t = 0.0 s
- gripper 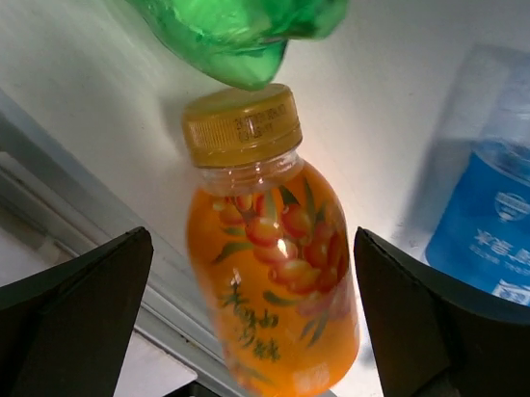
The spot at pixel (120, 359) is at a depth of 12.0 centimetres.
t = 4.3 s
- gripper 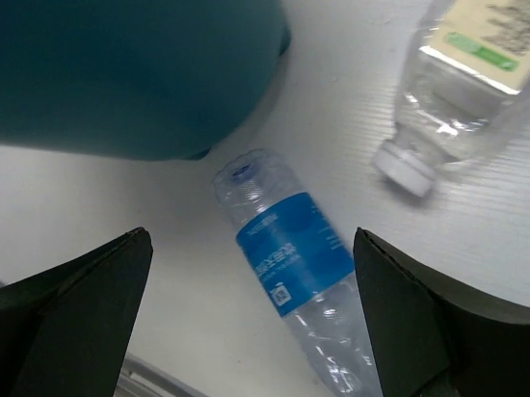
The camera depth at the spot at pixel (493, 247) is 24.8 centimetres.
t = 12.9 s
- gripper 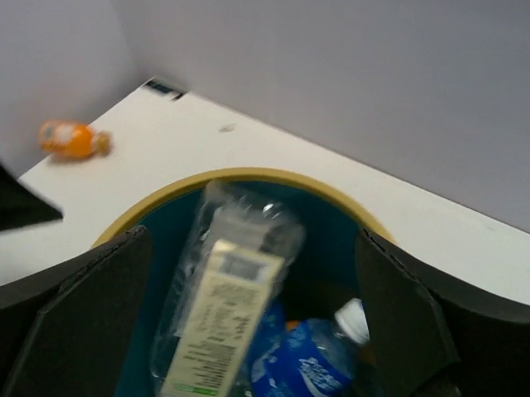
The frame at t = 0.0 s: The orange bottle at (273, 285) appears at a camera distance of 12.6 centimetres.
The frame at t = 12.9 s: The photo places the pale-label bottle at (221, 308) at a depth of 28.6 centimetres.
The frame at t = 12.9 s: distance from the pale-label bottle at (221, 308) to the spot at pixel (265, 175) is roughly 11.7 centimetres
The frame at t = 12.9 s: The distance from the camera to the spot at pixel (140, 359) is 35.3 centimetres.
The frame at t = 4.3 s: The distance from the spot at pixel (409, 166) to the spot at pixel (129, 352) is 30.8 centimetres.
